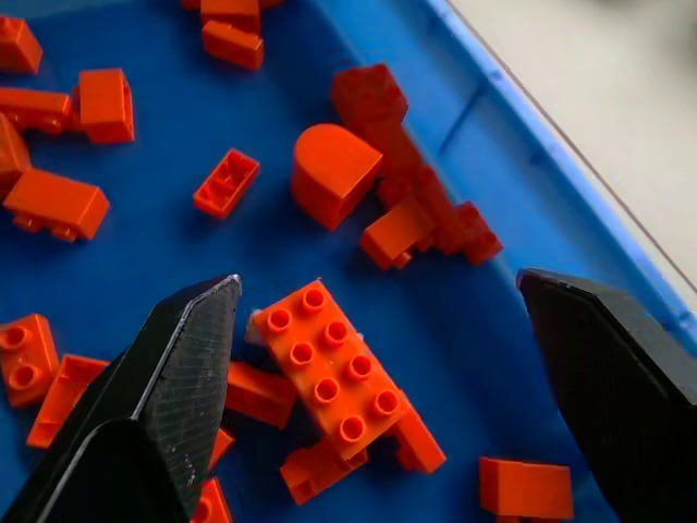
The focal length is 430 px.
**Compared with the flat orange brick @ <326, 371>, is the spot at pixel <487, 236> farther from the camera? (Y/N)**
Y

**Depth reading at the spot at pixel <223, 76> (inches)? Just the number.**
8.5

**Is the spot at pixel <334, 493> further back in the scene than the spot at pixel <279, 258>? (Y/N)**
N

